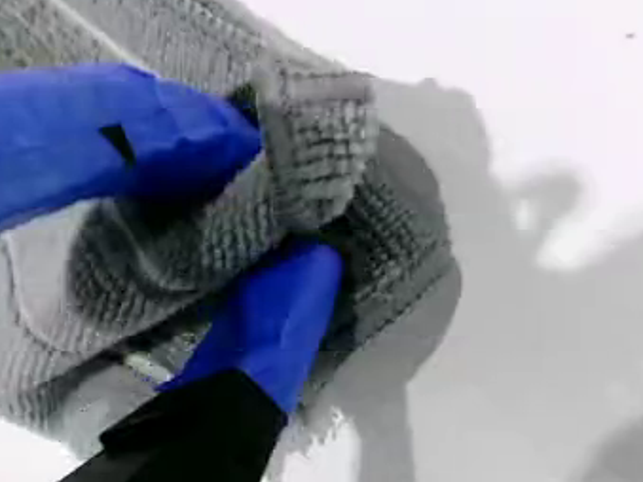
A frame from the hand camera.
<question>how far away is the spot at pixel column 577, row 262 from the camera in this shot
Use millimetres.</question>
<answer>149 millimetres.</answer>
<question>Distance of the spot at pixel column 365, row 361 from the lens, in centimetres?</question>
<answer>17.5 centimetres.</answer>
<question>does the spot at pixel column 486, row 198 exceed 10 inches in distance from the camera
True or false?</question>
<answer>False.</answer>
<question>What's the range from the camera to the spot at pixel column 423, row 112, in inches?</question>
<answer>6.0 inches.</answer>
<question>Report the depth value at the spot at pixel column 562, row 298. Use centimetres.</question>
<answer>15.3 centimetres.</answer>
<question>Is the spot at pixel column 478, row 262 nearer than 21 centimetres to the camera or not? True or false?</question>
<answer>True.</answer>
